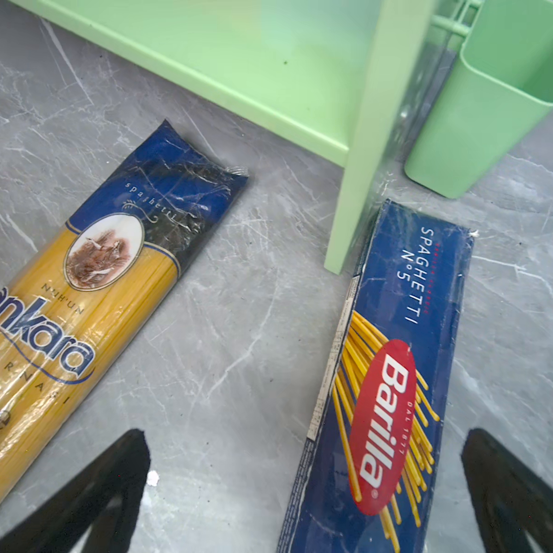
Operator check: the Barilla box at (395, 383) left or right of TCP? right
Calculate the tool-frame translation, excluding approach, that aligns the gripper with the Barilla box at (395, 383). 0.050 m right and 0.046 m down
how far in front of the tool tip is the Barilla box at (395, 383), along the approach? approx. 0.066 m
